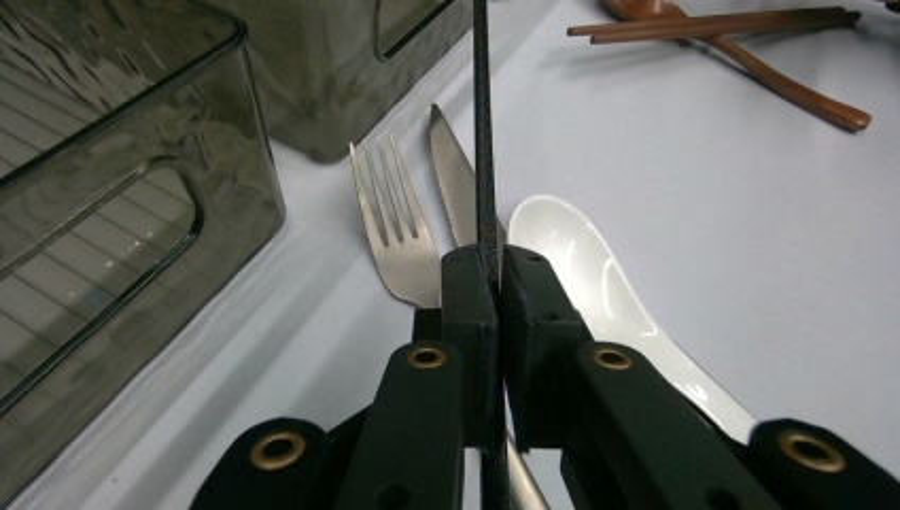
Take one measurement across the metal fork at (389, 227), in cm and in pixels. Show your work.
Real size ≈ 2.4 cm
Endpoints: (368, 235), (424, 215)
Apparent size = √((424 − 368)² + (235 − 215)²) = 59 px
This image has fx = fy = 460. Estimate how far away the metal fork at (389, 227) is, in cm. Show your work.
Distance from the camera = focal length × real size ÷ apparent size = 460 × 2.4 ÷ 59 = 18.7 cm
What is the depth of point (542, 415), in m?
0.075
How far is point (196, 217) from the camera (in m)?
0.131
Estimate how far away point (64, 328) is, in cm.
14.5
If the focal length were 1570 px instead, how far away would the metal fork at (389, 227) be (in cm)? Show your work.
Distance from the camera = focal length × real size ÷ apparent size = 1570 × 2.4 ÷ 59 = 63.9 cm
